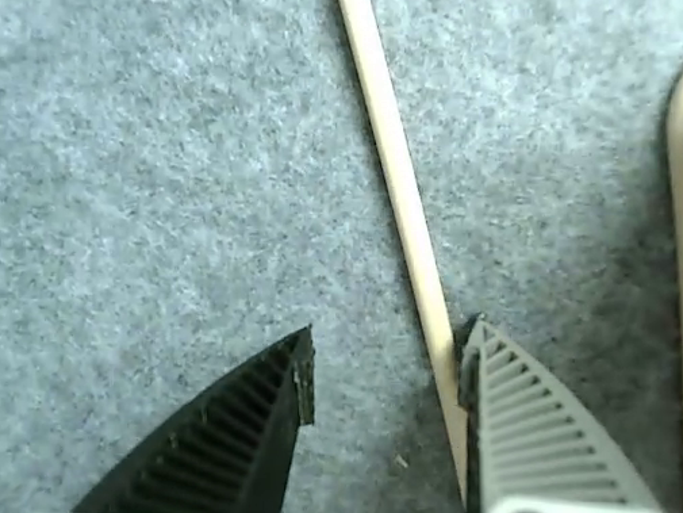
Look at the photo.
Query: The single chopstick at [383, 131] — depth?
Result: Approx. 117 millimetres.
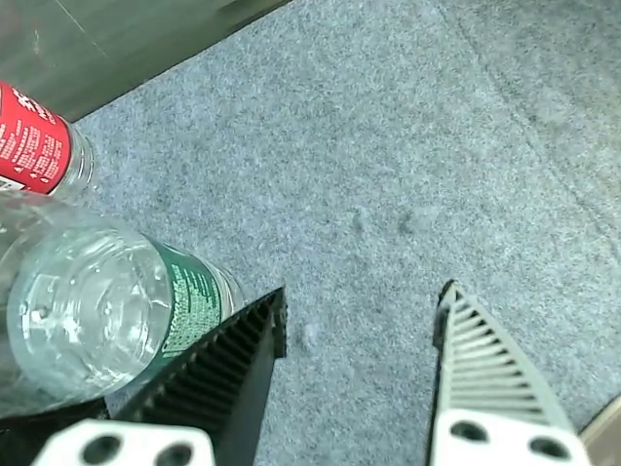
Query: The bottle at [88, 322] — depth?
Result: Approx. 132 millimetres.
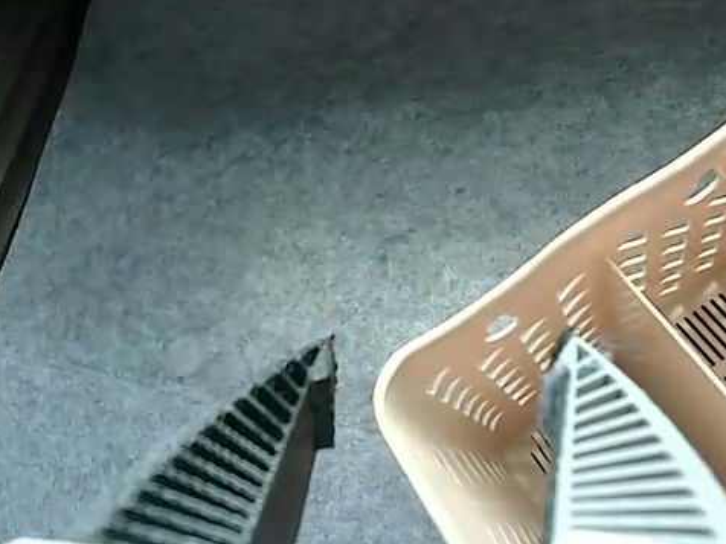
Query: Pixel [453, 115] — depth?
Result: Approx. 381 millimetres.
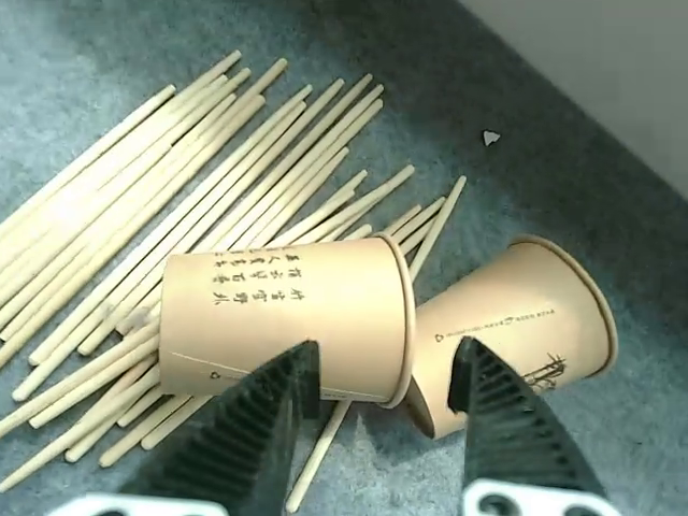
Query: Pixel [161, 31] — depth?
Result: Approx. 243 millimetres.
